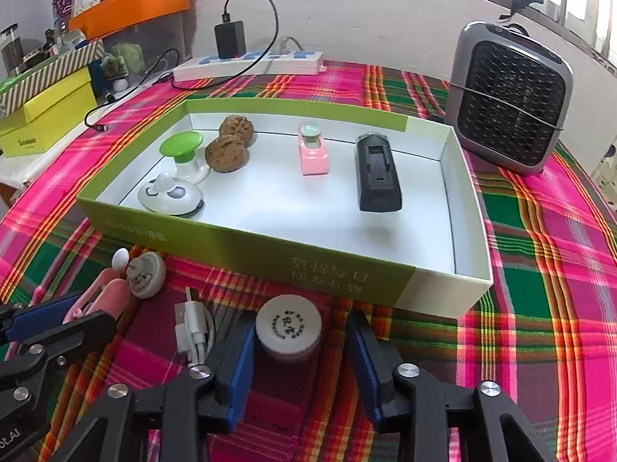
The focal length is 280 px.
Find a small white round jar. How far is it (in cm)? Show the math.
Pixel: (289, 330)
Endpoints: (256, 328), (322, 328)
Apparent size = 322 - 256 = 66 px
Actual size ≈ 2.6 cm
Depth = focal length · actual size / apparent size = 280 · 2.6 / 66 = 11.0 cm
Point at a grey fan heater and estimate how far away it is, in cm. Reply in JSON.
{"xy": [510, 98], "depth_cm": 16.1}
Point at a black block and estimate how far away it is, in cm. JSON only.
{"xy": [377, 175], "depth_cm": 16.3}
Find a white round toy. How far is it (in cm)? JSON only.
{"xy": [170, 195], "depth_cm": 15.5}
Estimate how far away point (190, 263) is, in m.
0.150
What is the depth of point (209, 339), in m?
0.120
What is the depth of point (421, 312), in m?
0.126
